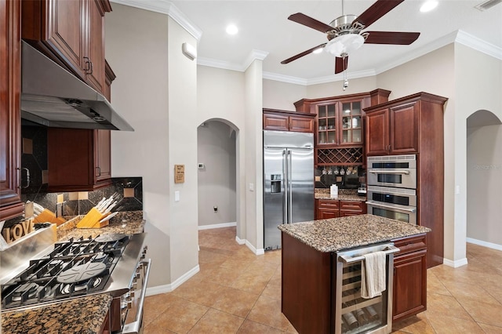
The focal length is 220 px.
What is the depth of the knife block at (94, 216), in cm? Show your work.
Endpoints: (95, 207), (82, 228)
Real size ≈ 24.0 cm
Apparent size = √((95 − 82)² + (228 − 207)²) = 25 px
Distance = focal length × real size ÷ apparent size = 220 × 24.0 ÷ 25 = 211.2 cm
